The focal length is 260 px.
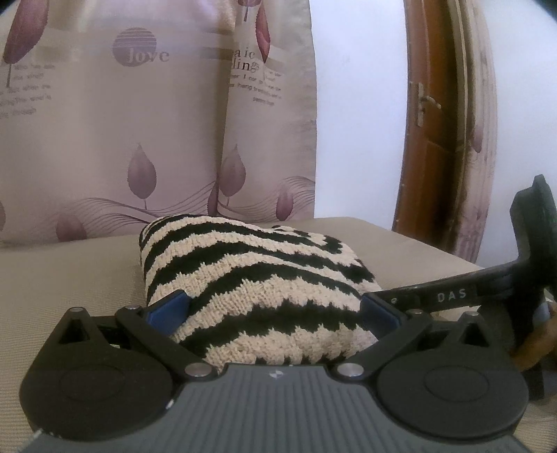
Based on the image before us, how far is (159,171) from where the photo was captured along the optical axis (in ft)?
1.444

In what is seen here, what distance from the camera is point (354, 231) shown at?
1.733ft

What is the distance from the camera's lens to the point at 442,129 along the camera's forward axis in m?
0.828

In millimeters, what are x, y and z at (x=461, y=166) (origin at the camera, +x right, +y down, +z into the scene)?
(784, -273, 858)

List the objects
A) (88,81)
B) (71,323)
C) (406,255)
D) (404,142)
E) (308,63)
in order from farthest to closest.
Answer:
(404,142), (308,63), (406,255), (88,81), (71,323)

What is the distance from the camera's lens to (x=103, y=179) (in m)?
0.379

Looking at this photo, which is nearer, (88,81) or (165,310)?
(165,310)

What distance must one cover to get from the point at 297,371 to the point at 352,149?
0.700 meters

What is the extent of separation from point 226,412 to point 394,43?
3.188 feet

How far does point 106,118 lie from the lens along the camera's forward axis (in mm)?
339

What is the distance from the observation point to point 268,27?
15.99 inches

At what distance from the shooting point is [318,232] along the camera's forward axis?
1.625ft

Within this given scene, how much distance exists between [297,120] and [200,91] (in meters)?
0.225

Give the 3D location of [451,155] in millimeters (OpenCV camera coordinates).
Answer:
(763, -330, 893)

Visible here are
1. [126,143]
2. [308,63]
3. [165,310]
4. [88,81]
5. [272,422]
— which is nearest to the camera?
[272,422]

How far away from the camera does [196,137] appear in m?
0.450

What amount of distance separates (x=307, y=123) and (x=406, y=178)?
1.453 ft

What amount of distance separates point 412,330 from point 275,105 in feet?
1.663

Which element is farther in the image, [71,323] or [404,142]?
[404,142]

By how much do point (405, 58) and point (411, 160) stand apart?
37.9 cm

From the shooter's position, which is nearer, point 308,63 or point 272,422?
point 272,422

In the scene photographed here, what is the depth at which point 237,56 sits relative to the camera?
0.372 metres

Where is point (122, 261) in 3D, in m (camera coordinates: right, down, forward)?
(-0.192, 0.038, 0.288)
